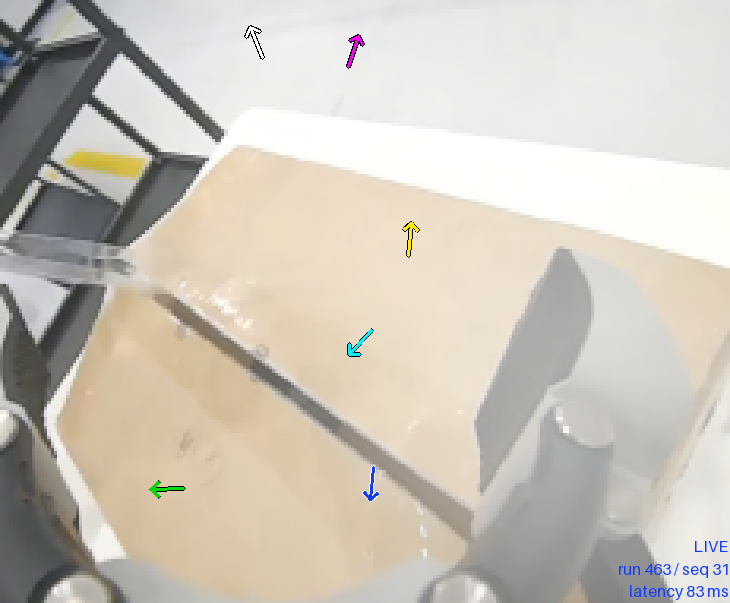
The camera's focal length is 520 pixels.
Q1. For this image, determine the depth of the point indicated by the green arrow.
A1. 27.2 cm

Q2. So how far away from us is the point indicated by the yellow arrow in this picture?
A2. 26.1 cm

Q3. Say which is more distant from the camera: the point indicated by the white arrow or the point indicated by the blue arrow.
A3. the point indicated by the white arrow

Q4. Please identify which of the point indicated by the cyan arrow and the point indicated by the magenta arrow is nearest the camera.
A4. the point indicated by the cyan arrow

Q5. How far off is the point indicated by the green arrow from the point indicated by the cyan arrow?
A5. 13.2 cm

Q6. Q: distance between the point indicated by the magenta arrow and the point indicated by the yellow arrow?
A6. 161.0 cm

